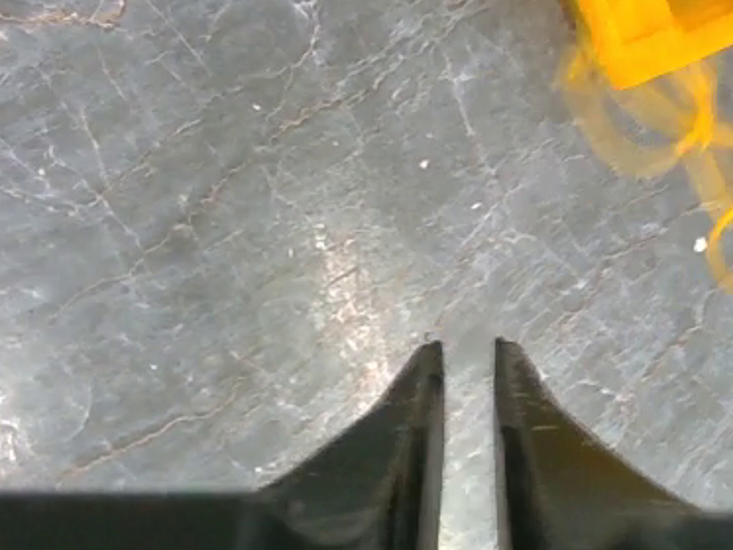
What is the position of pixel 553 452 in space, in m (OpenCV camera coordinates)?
(0.022, 0.021, 0.090)

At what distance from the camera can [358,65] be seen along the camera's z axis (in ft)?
0.909

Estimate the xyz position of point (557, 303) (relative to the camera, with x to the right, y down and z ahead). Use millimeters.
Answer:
(77, 12, 305)

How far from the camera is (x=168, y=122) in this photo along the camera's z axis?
259mm

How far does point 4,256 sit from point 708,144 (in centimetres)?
27.6

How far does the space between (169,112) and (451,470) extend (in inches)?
6.40

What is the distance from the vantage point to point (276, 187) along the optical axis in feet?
0.886

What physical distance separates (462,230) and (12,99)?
15.3 centimetres

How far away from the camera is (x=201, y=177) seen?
0.863ft

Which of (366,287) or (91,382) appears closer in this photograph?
(91,382)

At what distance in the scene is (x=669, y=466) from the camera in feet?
1.067

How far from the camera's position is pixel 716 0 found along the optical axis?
0.284 metres

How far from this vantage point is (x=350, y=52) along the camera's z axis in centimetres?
27.6

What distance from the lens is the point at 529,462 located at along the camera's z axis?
8.8 centimetres

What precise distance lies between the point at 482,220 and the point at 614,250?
0.063 m

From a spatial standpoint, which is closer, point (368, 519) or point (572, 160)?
point (368, 519)

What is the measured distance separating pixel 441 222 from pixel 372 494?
0.214 meters

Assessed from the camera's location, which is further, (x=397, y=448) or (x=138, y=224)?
(x=138, y=224)

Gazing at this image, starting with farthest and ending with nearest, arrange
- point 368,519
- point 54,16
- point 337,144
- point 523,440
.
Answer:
point 337,144
point 54,16
point 523,440
point 368,519

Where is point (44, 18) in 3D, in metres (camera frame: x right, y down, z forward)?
(-0.097, -0.078, 0.248)

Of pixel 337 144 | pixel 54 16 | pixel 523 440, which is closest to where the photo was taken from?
pixel 523 440

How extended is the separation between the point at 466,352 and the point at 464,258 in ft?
0.119

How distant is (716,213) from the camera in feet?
1.078
